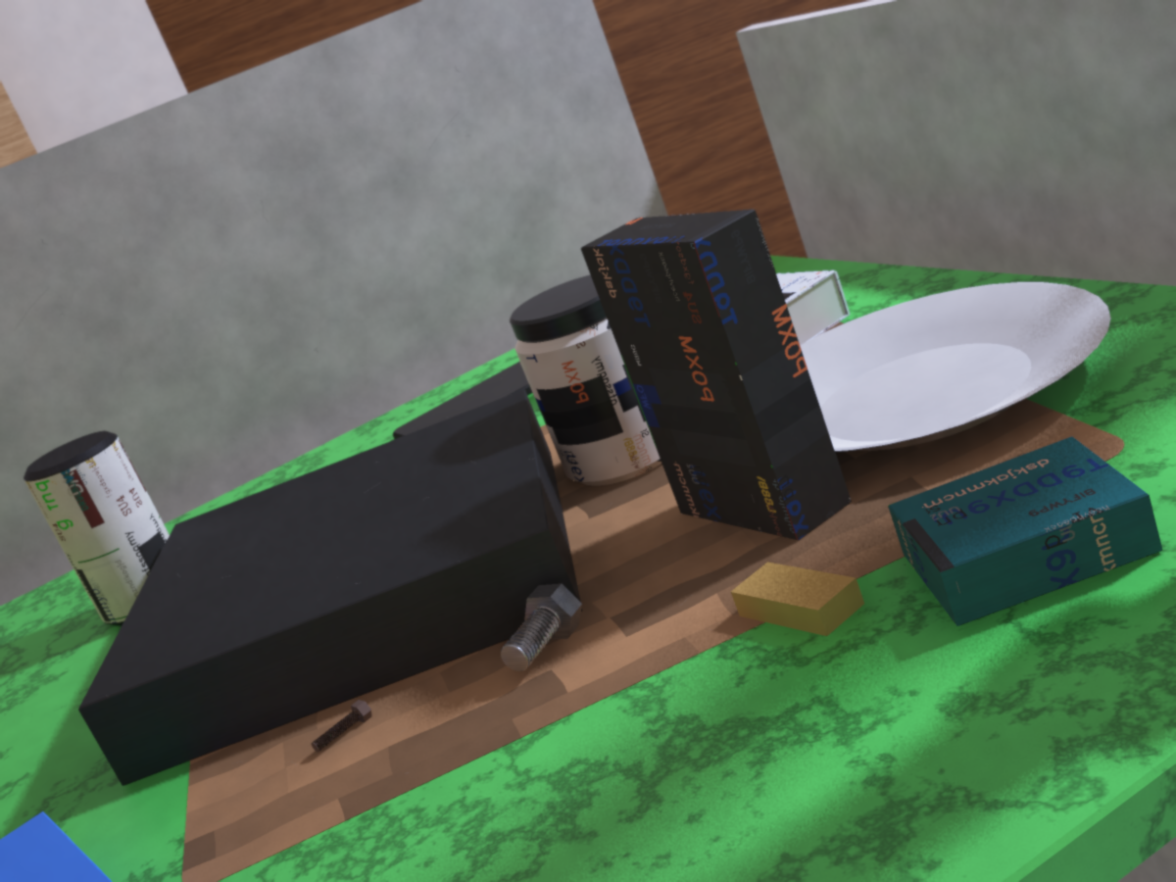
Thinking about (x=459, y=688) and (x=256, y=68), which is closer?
(x=459, y=688)

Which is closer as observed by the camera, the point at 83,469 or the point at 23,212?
the point at 83,469

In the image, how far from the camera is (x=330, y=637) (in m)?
0.694

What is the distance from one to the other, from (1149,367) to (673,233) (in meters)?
0.271

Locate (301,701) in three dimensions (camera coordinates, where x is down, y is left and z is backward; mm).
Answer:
(134, 148, -704)

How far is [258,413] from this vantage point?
4.030 ft

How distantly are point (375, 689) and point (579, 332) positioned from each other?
0.801ft

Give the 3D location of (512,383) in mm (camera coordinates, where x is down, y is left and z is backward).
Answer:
(-46, 62, -1103)

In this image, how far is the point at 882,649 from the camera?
0.571m

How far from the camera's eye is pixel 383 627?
0.695 meters

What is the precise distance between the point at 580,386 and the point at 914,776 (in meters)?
0.384

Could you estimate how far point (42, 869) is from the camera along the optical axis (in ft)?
1.964

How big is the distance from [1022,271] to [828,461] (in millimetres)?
484

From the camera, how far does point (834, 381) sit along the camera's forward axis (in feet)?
2.795

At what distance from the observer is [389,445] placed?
3.008ft

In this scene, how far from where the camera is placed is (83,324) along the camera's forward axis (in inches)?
45.40

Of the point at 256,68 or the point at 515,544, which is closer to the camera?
the point at 515,544
